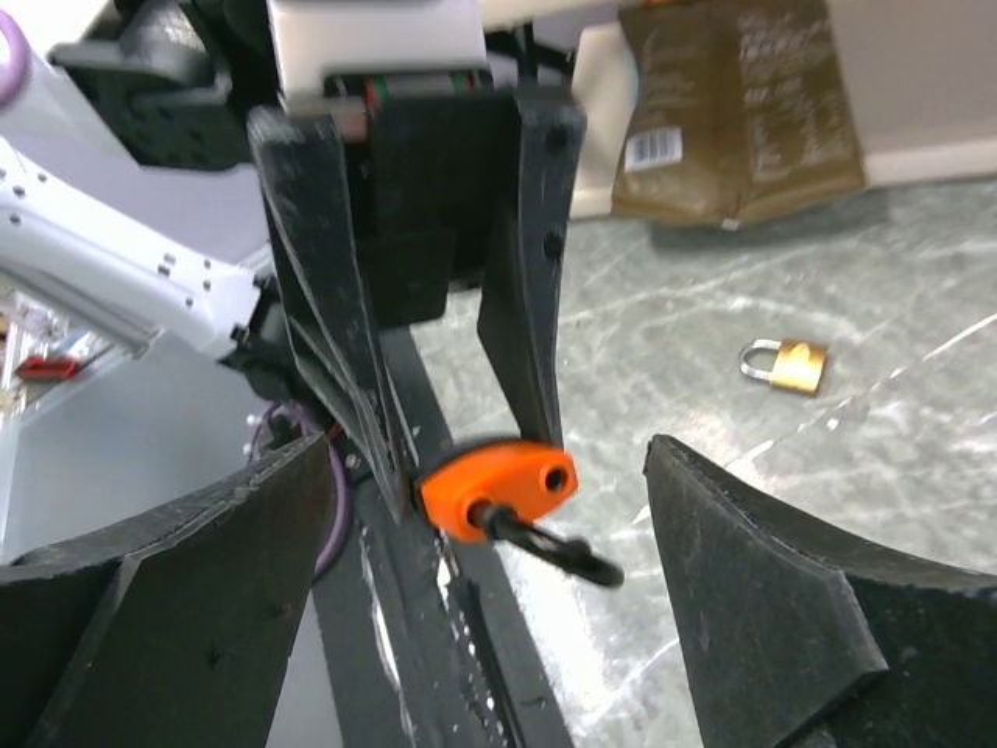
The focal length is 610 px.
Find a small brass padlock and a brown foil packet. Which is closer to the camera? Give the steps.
Small brass padlock: at (798, 370), depth ≈ 43.4 cm
Brown foil packet: at (742, 139), depth ≈ 50.6 cm
Comparison: 43.4 < 50.6
Closer: small brass padlock
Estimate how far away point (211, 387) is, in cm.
69.2
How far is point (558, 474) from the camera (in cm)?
18.8
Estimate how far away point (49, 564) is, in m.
0.070
